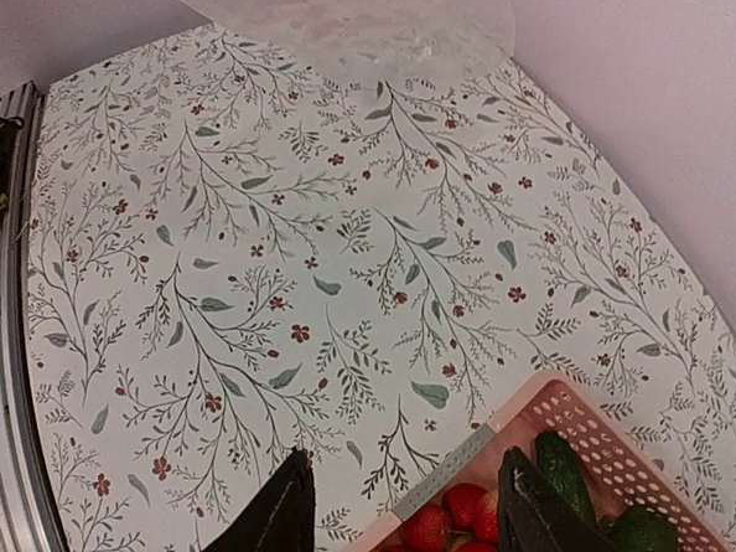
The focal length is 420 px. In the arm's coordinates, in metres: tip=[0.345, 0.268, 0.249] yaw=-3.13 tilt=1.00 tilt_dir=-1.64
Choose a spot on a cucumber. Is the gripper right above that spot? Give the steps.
Cucumber: at (558, 459)
Going straight down, the gripper lands at: (367, 481)
Offset right in the image ≈ 0.144 m
Offset up in the image ≈ 0.006 m
Image right, in the arm's axes = (cos(yaw), sin(yaw)) = (cos(-3.13), sin(-3.13)) = (-1.000, -0.012)
Image up, in the arm's axes = (-sin(yaw), cos(yaw)) = (0.012, -1.000)
Move = offset right · image right + offset up · image up = 0.144 · (-1.000, -0.012) + 0.006 · (0.012, -1.000) = (-0.144, -0.008) m
New position = tip + move = (0.345, 0.268) + (-0.144, -0.008) = (0.201, 0.260) m
Distance to move = √((-0.144)² + (-0.008)²) = 0.144 m
Lined up (within 0.02 m)? 0.144 ≥ 0.02, so no
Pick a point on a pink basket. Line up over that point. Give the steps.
Pink basket: at (623, 480)
Going straight down, the gripper lands at: (367, 481)
Offset right in the image ≈ 0.194 m
Offset up in the image ≈ -0.020 m
Image right, in the arm's axes = (cos(yaw), sin(yaw)) = (cos(-3.13), sin(-3.13)) = (-1.000, -0.012)
Image up, in the arm's axes = (-sin(yaw), cos(yaw)) = (0.012, -1.000)
Move = offset right · image right + offset up · image up = 0.194 · (-1.000, -0.012) + (-0.020) · (0.012, -1.000) = (-0.194, 0.018) m
New position = tip + move = (0.345, 0.268) + (-0.194, 0.018) = (0.151, 0.286) m
Distance to move = √((-0.194)² + 0.018²) = 0.195 m
Lined up already (within 0.02 m)? 0.195 ≥ 0.02, so no
